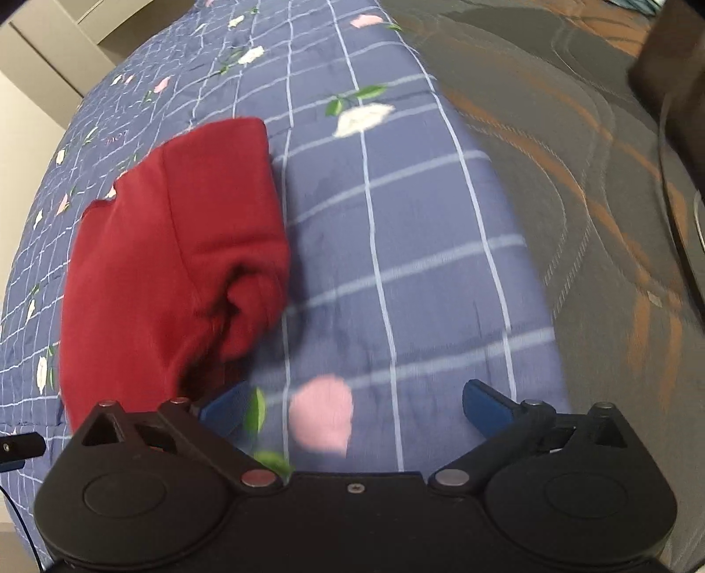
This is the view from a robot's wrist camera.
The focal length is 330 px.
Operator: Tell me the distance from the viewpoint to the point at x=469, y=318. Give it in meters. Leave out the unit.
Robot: 0.180
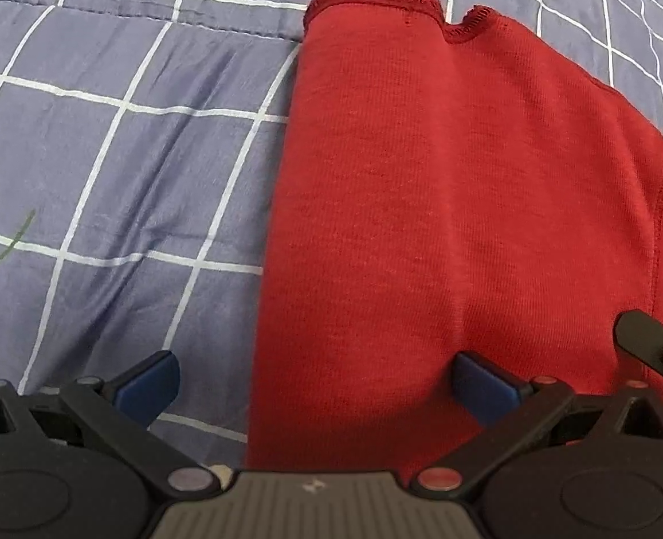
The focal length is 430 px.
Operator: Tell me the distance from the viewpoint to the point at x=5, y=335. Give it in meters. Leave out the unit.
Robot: 0.135
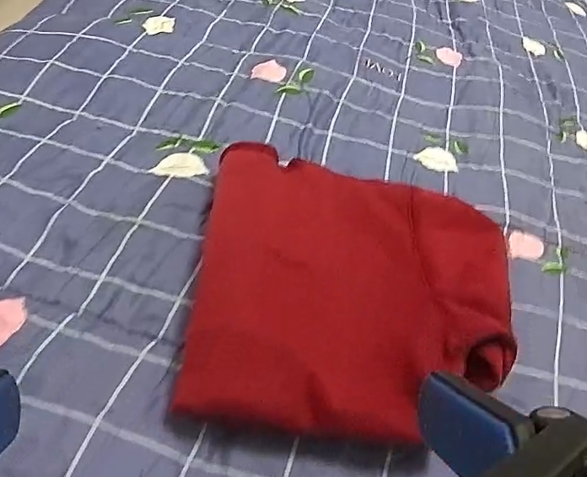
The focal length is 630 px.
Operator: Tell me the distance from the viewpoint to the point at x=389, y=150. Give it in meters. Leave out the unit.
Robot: 0.677
